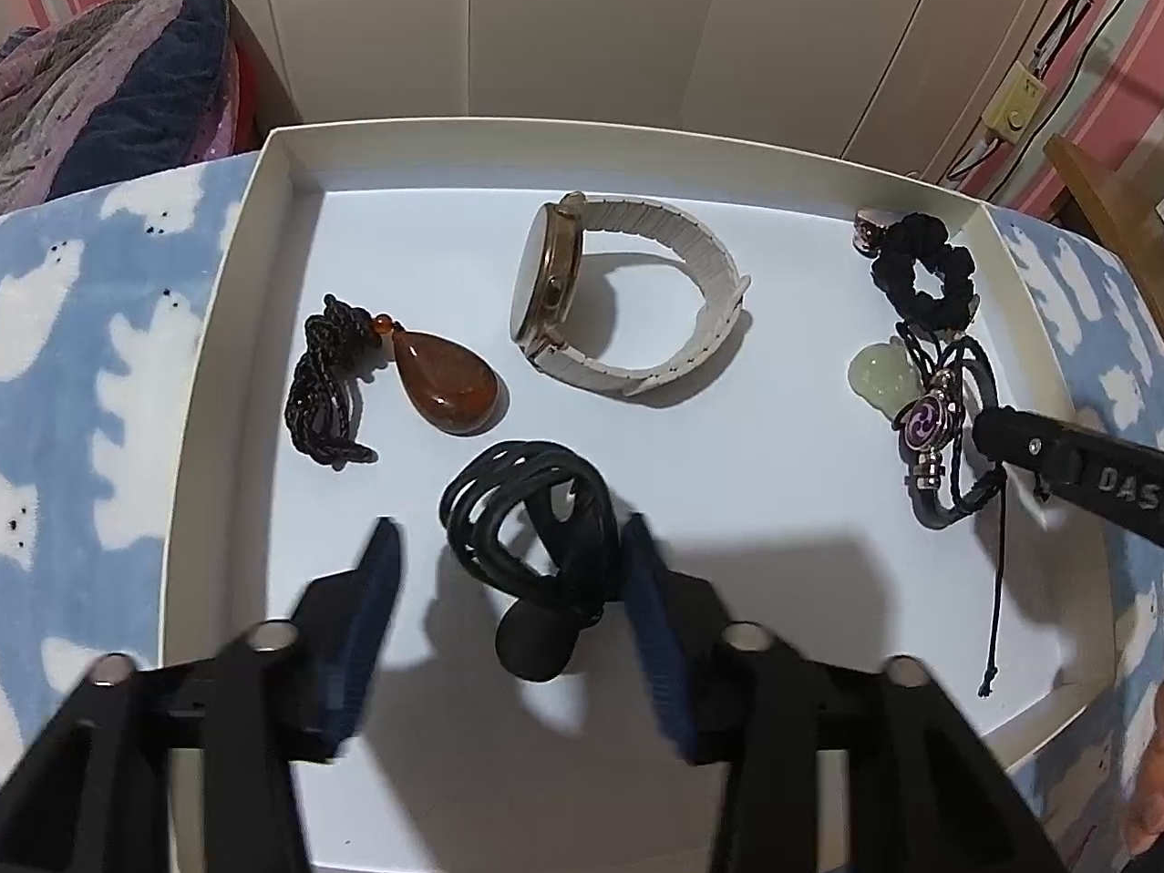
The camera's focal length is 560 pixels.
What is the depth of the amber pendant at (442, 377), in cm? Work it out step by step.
True size ≈ 2.3 cm
Edge pixels: (414, 407), (470, 350)
Size in pixels = √((470 − 414)² + (407 − 350)²) = 80 px
Depth = focal length × true size ÷ size in pixels = 560 × 2.3 ÷ 80 = 16.1 cm
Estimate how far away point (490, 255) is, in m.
0.193
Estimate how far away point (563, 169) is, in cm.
19.9
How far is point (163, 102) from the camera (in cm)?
56.5
